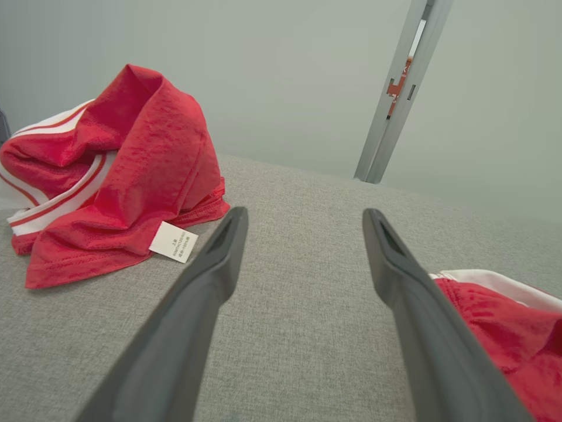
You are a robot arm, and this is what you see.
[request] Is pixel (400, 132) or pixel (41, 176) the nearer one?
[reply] Pixel (41, 176)
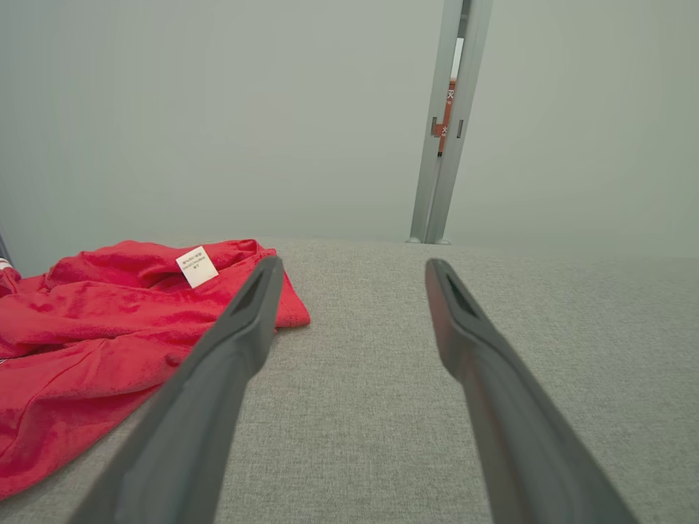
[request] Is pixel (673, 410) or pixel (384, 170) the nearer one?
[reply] Pixel (673, 410)
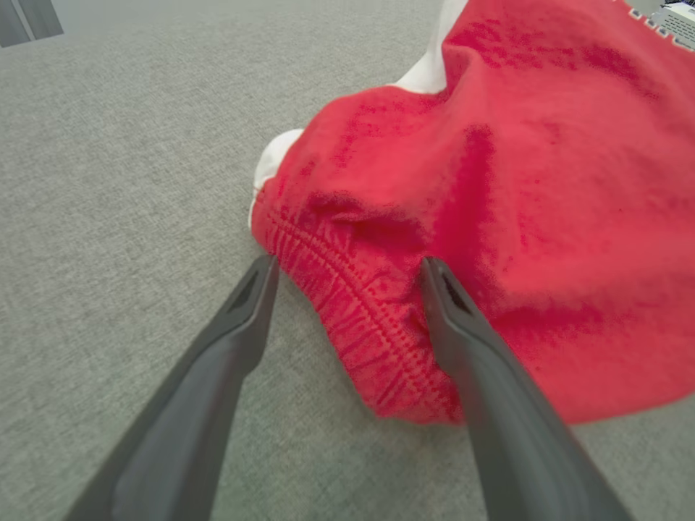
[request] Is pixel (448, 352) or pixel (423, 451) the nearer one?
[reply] Pixel (448, 352)
